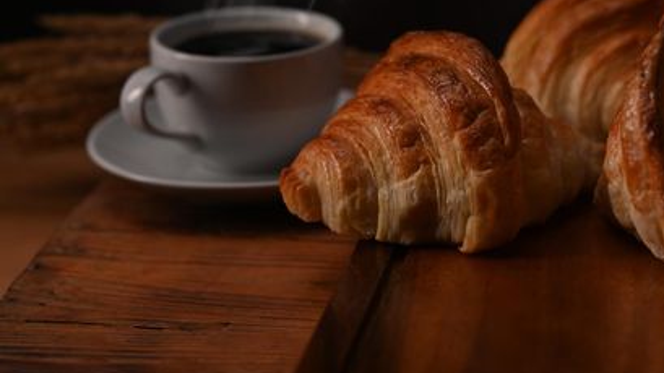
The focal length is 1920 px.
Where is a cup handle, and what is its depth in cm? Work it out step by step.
Pixel: (142, 94)
Endpoints: (142, 68), (158, 135)
Size in pixels = sqrt((158 - 142)^2 + (135 - 68)^2) = 69 px
Real size ≈ 3.3 cm
Distance = focal length * real size / size in pixels = 1920 * 3.3 / 69 = 91.8 cm
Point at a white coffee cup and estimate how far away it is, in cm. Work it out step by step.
Pixel: (239, 88)
Endpoints: (120, 104), (341, 73)
Size in pixels = sqrt((341 - 120)^2 + (104 - 73)^2) = 223 px
Real size ≈ 11.0 cm
Distance = focal length * real size / size in pixels = 1920 * 11.0 / 223 = 94.7 cm
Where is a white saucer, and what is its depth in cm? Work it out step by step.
Pixel: (164, 158)
Endpoints: (86, 148), (275, 174)
Size in pixels = sqrt((275 - 86)^2 + (174 - 148)^2) = 191 px
Real size ≈ 9.6 cm
Distance = focal length * real size / size in pixels = 1920 * 9.6 / 191 = 96.5 cm
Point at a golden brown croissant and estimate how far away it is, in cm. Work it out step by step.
Pixel: (437, 153)
Endpoints: (284, 169), (599, 150)
Size in pixels = sqrt((599 - 284)^2 + (169 - 150)^2) = 316 px
Real size ≈ 12.7 cm
Distance = focal length * real size / size in pixels = 1920 * 12.7 / 316 = 77.2 cm
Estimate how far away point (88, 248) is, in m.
0.875
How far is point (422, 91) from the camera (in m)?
0.777
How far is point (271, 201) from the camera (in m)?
0.927
